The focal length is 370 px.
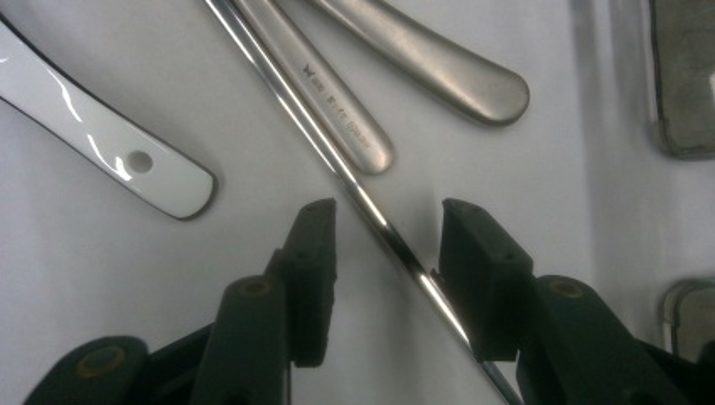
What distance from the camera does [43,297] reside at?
0.109 meters

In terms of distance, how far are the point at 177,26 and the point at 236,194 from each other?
52mm

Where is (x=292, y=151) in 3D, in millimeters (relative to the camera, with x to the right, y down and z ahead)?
(-20, -16, 111)

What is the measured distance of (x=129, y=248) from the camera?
0.110m

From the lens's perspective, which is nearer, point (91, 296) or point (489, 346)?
point (489, 346)

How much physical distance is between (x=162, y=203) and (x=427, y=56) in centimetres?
8.8

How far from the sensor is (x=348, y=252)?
114mm

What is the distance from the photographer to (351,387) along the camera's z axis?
117 mm

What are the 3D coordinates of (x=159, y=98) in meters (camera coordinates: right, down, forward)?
(-0.058, -0.031, 0.108)

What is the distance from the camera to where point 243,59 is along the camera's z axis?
0.109 metres

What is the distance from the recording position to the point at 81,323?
0.361ft

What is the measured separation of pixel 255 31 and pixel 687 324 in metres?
0.163

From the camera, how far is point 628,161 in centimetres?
12.0

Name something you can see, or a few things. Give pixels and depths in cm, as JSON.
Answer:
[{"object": "thin shiny metal chopstick", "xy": [338, 169], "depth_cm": 11.3}, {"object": "white ceramic spoon", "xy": [127, 152], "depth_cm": 9.7}]

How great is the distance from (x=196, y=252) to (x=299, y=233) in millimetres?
50

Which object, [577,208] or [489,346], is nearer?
[489,346]

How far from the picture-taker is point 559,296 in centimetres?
6.3
